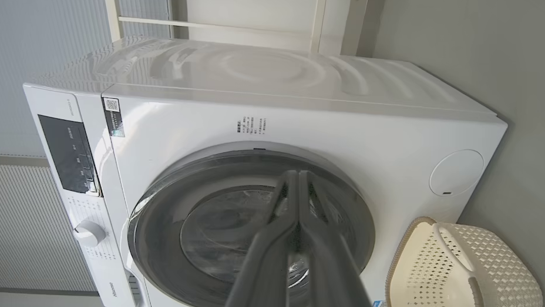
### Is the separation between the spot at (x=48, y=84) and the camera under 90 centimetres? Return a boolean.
true

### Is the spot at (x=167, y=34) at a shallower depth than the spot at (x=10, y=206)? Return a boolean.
true

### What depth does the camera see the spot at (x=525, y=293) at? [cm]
That's 38.5 centimetres.

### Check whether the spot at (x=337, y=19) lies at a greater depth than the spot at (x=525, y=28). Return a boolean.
true

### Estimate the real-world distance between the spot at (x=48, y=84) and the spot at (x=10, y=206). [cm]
Somewhere around 138.1 centimetres.

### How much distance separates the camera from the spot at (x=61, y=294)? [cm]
Close to 171.8 centimetres.

